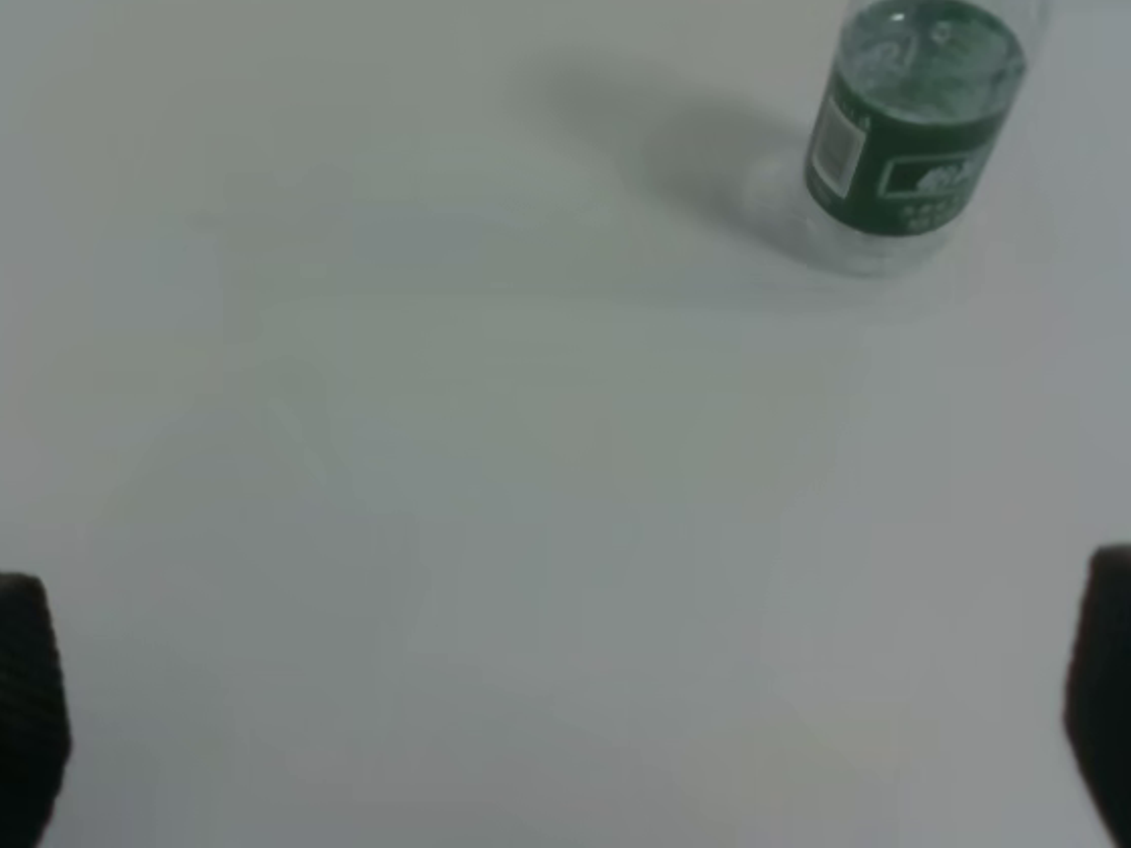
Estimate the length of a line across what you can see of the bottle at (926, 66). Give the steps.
Actual span ≈ 5.0 cm
Endpoints: (840, 41), (1016, 92)
Span in the image = √((1016 - 840)² + (92 - 41)²) = 183 px
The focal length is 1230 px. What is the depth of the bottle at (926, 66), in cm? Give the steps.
Distance from the camera = focal length · actual span / span in the image = 1230 · 5.0 / 183 = 33.6 cm
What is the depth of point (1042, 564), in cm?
35.0
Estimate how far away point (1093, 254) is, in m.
0.425
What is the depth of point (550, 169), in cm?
45.7
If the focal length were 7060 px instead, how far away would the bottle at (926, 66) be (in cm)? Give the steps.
Distance from the camera = focal length · actual span / span in the image = 7060 · 5.0 / 183 = 192.9 cm
